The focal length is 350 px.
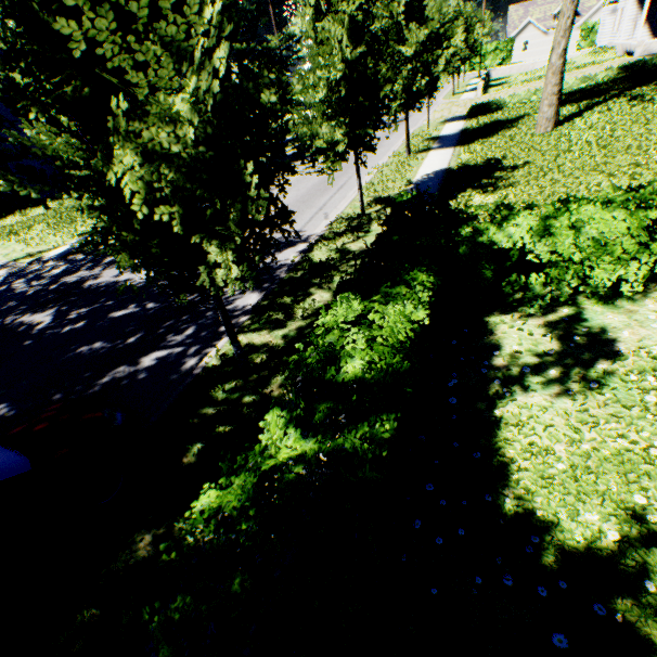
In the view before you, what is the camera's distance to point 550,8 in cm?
5844

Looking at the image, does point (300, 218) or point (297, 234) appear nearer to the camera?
point (297, 234)

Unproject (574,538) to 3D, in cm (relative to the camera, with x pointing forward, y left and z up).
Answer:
(320, -224, -191)

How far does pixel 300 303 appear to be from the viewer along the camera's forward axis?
768 centimetres

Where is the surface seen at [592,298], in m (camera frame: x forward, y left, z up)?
(5.54, -4.19, 0.48)

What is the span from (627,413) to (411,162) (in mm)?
15104

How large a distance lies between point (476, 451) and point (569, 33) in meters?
17.0

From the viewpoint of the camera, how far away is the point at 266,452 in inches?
114

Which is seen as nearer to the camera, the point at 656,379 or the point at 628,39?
the point at 656,379

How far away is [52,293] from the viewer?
437 inches

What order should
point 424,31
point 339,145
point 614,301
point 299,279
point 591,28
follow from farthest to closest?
1. point 591,28
2. point 424,31
3. point 339,145
4. point 299,279
5. point 614,301

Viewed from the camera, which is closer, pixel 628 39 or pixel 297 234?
pixel 297 234

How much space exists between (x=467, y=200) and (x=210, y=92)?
33.6 feet

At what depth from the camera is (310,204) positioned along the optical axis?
14083 mm

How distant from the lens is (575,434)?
402 cm

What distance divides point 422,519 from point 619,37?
4554 centimetres

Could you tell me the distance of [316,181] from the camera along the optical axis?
16913 millimetres

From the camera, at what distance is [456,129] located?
20.6 m

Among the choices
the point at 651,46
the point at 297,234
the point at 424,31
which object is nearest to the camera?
the point at 297,234

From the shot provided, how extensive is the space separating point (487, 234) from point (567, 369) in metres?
2.31

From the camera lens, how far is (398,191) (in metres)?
13.0

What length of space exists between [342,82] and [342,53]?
694 mm

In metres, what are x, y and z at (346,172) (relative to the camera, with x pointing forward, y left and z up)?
(17.28, -0.89, 7.79)
